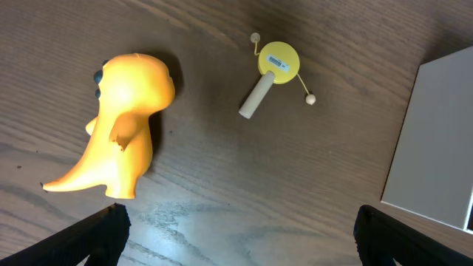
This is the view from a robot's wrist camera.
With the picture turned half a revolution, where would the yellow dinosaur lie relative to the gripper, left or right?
Right.

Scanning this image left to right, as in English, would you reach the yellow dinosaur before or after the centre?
Before.

